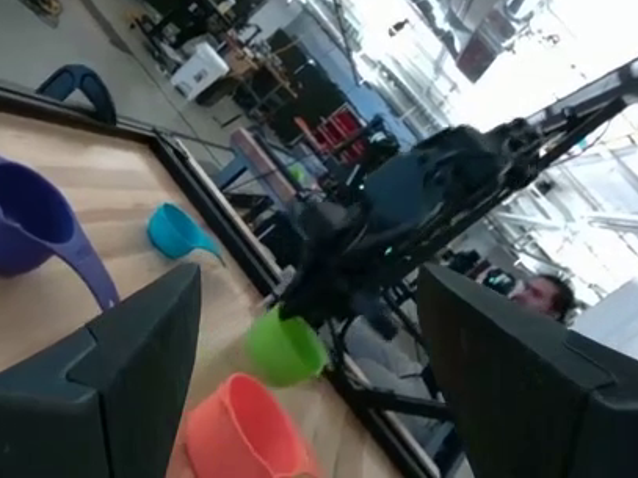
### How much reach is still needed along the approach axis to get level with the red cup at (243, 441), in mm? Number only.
180

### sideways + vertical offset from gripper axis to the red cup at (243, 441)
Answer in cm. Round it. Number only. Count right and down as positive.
-3, 23

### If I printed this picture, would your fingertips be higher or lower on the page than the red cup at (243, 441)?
higher

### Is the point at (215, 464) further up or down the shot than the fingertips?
down

